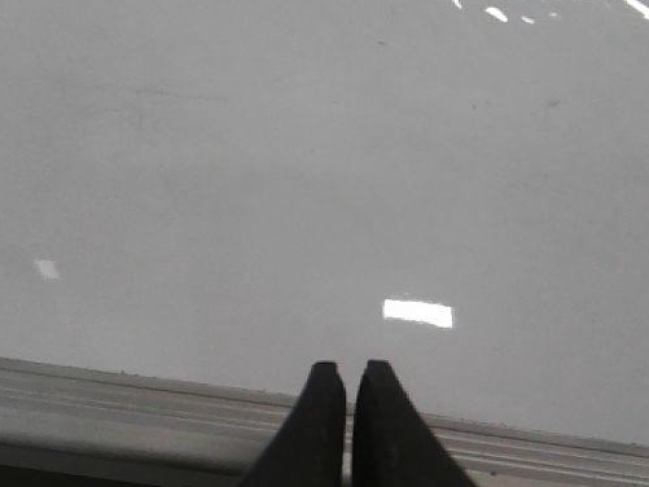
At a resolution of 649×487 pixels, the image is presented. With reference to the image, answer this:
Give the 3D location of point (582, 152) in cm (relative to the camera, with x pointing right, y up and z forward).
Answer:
(6.9, 2.4, 16.8)

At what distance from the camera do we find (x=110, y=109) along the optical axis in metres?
0.174

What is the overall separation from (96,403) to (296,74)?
10.2 cm

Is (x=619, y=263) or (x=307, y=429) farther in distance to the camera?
(x=619, y=263)

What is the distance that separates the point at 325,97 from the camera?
17.1cm

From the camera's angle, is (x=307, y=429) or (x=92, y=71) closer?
(x=307, y=429)

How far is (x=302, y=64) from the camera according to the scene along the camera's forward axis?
17.1 cm

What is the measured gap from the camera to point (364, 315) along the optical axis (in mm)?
171

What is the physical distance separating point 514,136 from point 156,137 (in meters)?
0.096

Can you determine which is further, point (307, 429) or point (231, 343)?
point (231, 343)

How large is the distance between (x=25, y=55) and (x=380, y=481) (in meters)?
0.151

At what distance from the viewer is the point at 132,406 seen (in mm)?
173

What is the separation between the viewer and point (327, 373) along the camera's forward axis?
0.106 meters

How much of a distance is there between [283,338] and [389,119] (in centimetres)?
6.5

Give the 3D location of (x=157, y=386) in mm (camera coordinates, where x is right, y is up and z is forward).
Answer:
(-44, -38, 174)

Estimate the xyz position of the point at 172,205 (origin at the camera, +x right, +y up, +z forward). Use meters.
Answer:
(-0.040, 0.010, 0.173)

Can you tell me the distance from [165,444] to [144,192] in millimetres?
66

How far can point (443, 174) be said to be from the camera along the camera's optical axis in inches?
6.67

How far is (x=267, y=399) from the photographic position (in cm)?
17.2

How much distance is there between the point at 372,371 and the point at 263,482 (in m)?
0.037

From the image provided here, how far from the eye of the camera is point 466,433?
0.170 metres
